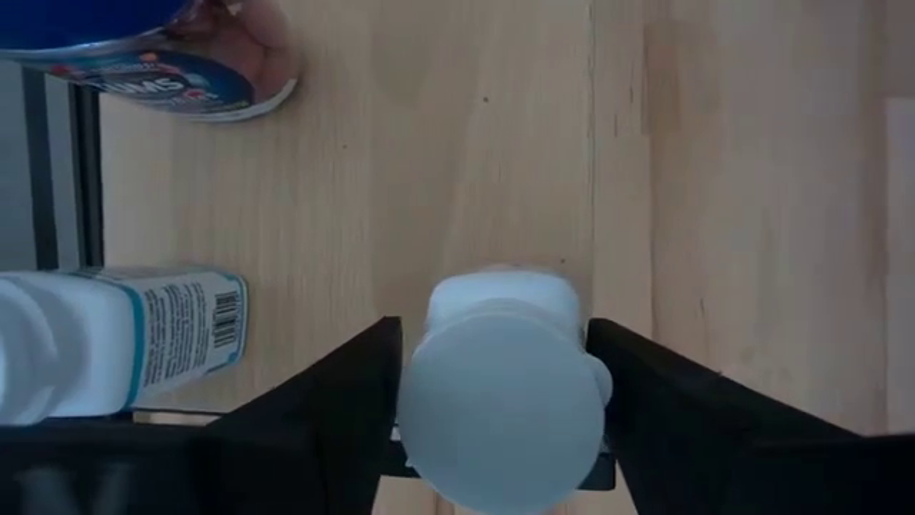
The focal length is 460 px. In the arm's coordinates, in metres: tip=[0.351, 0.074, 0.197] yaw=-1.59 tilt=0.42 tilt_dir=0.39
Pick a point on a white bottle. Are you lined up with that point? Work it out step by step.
White bottle: pixel (499, 401)
Going straight down, the gripper lands at: (503, 342)
Gap right in the picture ≈ 0.002 m
Gap up in the picture ≈ -0.007 m
Picture right, in the arm's axes = (cos(yaw), sin(yaw)) = (cos(-1.59), sin(-1.59)) = (-0.019, -1.000)
Picture up, in the arm's axes = (-sin(yaw), cos(yaw)) = (1.000, -0.019)
Move = gap right × picture right + gap up × picture up = 0.002 × (-0.019, -1.000) + (-0.007) × (1.000, -0.019) = (-0.007, -0.002) m
Target = tip + move = (0.351, 0.074) + (-0.007, -0.002) = (0.344, 0.072) m
Distance to move = √((-0.007)² + (-0.002)²) = 0.007 m
Lined up (within 0.02 m)? 0.007 < 0.02, so yes
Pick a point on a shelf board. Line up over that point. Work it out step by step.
Shelf board: pixel (472, 143)
Going straight down, the gripper lands at: (503, 342)
Gap right in the picture ≈ -0.015 m
Gap up in the picture ≈ 0.064 m
Picture right, in the arm's axes = (cos(yaw), sin(yaw)) = (cos(-1.59), sin(-1.59)) = (-0.019, -1.000)
Picture up, in the arm's axes = (-sin(yaw), cos(yaw)) = (1.000, -0.019)
Move = gap right × picture right + gap up × picture up = -0.015 × (-0.019, -1.000) + 0.064 × (1.000, -0.019) = (0.064, 0.014) m
Target = tip + move = (0.351, 0.074) + (0.064, 0.014) = (0.415, 0.088) m
Distance to move = √(0.064² + 0.014²) = 0.066 m
Lined up to begin with (within 0.02 m)? 0.066 ≥ 0.02, so no
